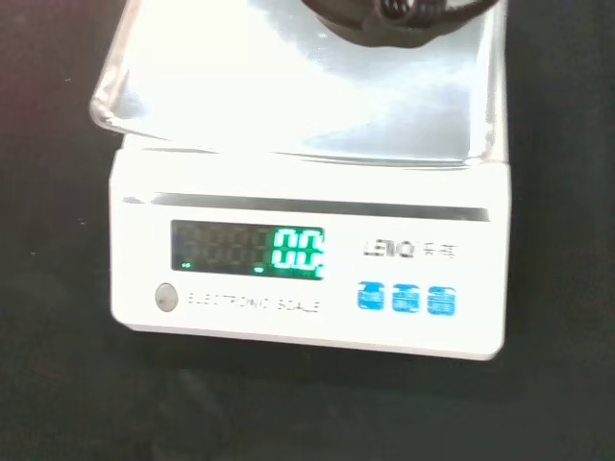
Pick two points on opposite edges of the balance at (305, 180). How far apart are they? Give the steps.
Real size: about 18.9 cm
Edge pixels: (110, 180), (509, 180)
Size in the image = 509 - 110 = 399 px
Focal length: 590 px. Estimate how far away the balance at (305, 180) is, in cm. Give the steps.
Distance = focal length * real size / size in the image = 590 * 18.9 / 399 = 27.9 cm
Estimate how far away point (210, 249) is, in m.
0.284
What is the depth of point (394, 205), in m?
0.270
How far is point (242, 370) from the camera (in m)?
0.298
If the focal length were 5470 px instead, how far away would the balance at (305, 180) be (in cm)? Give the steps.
Distance = focal length * real size / size in the image = 5470 * 18.9 / 399 = 259.1 cm
